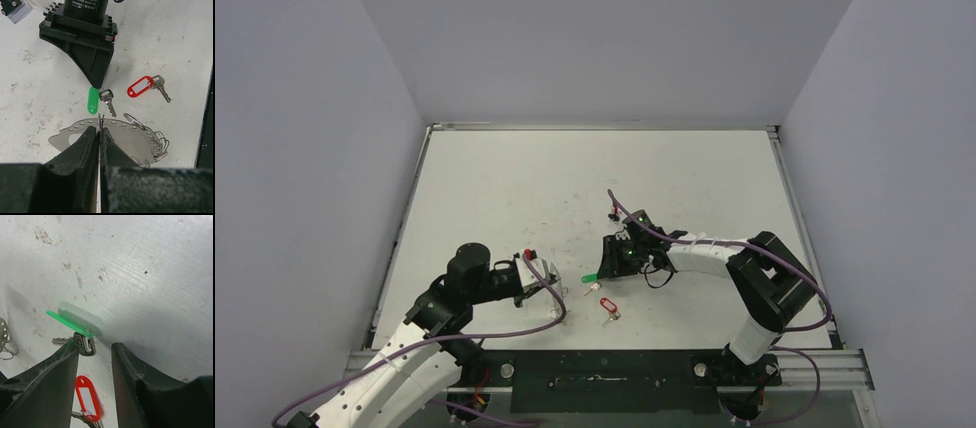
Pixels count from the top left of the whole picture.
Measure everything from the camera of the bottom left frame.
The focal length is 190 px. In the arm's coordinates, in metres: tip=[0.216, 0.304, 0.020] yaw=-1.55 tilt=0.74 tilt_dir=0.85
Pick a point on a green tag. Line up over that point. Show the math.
Green tag: at (67, 322)
Spot straight below the gripper: (104, 337)
Offset right in the image ~ -0.036 m
Offset up in the image ~ 0.008 m
Image right, in the arm's axes = (cos(yaw), sin(yaw)) = (cos(-1.55), sin(-1.55)) = (0.021, -1.000)
Image up, in the arm's axes = (-sin(yaw), cos(yaw)) = (1.000, 0.021)
Move = offset right * image right + offset up * image up = -0.036 * (0.021, -1.000) + 0.008 * (1.000, 0.021) = (0.007, 0.036) m
Goal = tip + move = (0.216, 0.304) + (0.007, 0.036) = (0.223, 0.340) m
Distance to move = sqrt(0.007**2 + 0.036**2) = 0.037 m
Lined up already (within 0.02 m)? 0.037 >= 0.02, so no
